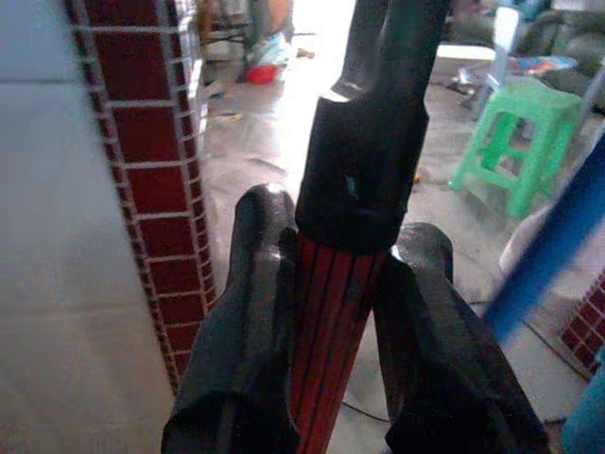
Q1. Tell me if pixel x=488, y=113 is nearer to the camera than 3100mm. True or false?
A1. true

Q2. I wonder if pixel x=240, y=216 is further away from the camera than pixel x=27, y=353. True or false?
A2. false

Q3. Distance of pixel x=25, y=376 from the lens? (Unit: millimetres)
A3. 439

Q4. depth from camera for pixel x=353, y=120
(Unit: millimetres)
A4. 67

